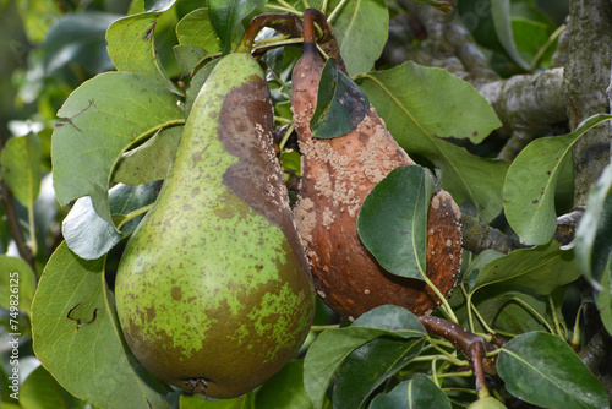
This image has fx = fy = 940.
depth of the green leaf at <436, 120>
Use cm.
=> Maybe 35 cm.
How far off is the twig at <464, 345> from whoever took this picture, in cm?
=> Roughly 28 cm.
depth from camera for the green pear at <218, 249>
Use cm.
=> About 27 cm from the camera.
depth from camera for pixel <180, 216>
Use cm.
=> About 27 cm.
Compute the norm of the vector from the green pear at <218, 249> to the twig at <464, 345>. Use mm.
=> Looks like 79 mm.
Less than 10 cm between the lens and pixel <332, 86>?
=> No
